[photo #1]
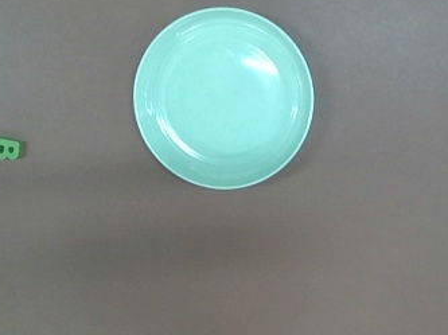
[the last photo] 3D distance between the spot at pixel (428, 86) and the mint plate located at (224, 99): 231 mm
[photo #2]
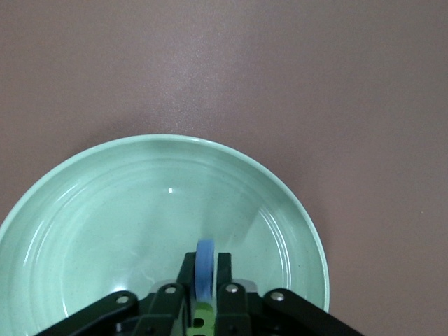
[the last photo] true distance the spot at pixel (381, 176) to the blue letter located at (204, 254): 134 mm
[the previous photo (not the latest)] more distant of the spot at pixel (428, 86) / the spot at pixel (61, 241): the spot at pixel (61, 241)
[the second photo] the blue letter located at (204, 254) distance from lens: 148 mm
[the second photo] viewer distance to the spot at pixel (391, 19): 178 mm
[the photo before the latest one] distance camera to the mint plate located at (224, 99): 597 mm
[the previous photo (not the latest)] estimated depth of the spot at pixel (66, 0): 605 mm
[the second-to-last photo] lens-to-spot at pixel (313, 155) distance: 593 mm
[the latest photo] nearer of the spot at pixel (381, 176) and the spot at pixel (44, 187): the spot at pixel (44, 187)
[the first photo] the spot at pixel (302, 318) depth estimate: 627 mm
